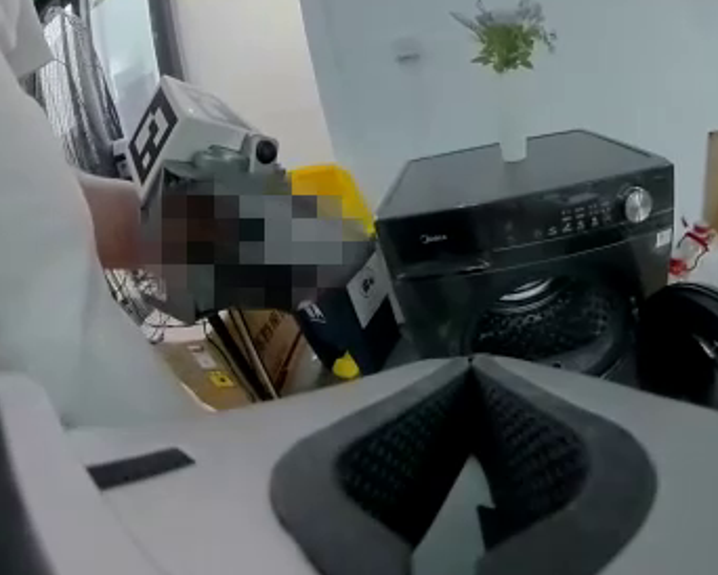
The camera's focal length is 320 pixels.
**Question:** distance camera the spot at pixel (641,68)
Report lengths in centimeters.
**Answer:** roughly 70.2cm

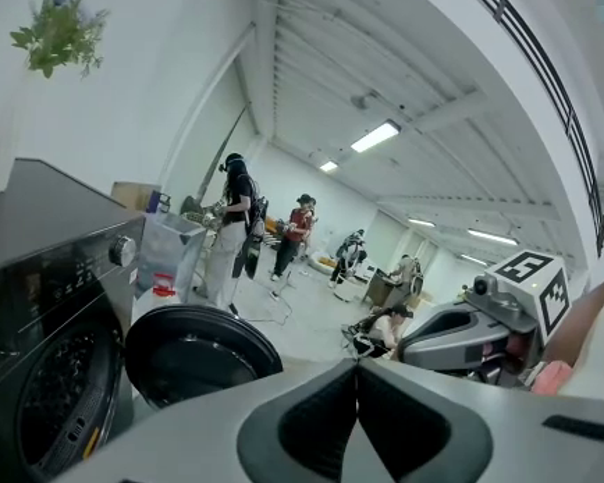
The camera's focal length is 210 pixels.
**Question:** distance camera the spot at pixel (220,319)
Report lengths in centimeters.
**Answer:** roughly 51.1cm

